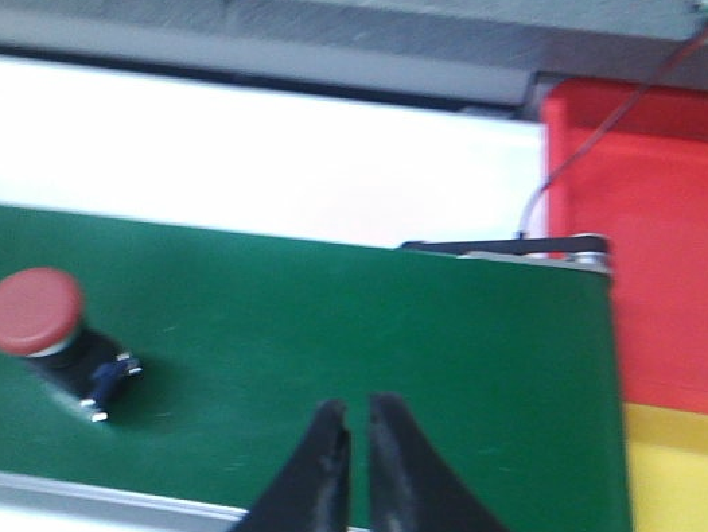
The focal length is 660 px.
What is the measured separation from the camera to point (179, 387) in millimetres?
323

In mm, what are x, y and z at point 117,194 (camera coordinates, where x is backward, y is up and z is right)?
(-475, 51, -169)

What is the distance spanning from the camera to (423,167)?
49.2cm

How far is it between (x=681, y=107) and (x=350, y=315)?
0.311 m

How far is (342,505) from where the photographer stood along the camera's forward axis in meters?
0.078

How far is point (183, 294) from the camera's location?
0.351 m

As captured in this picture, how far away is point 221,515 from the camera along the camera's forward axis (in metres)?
0.295

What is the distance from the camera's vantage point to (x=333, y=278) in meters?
0.357

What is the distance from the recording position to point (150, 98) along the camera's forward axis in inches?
20.93

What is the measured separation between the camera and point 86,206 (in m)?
0.468

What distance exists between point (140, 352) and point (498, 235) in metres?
0.249

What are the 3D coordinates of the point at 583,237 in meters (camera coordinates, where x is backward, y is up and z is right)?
(-0.372, 0.016, 0.128)

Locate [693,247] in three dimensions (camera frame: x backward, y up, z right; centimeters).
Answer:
(-45.2, 1.3, 23.0)

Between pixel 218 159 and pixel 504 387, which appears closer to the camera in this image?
pixel 504 387

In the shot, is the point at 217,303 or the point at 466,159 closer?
the point at 217,303

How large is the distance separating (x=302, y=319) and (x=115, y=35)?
320 mm

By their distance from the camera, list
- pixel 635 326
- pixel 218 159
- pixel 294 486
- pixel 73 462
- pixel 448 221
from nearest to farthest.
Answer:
1. pixel 294 486
2. pixel 73 462
3. pixel 635 326
4. pixel 448 221
5. pixel 218 159

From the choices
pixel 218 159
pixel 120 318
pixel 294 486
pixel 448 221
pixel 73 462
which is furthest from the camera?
pixel 218 159

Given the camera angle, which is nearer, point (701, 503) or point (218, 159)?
point (701, 503)

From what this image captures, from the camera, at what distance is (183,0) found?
0.467 metres

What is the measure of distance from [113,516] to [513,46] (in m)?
0.383

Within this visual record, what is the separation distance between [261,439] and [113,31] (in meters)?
0.369

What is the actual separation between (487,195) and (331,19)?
16.5 centimetres
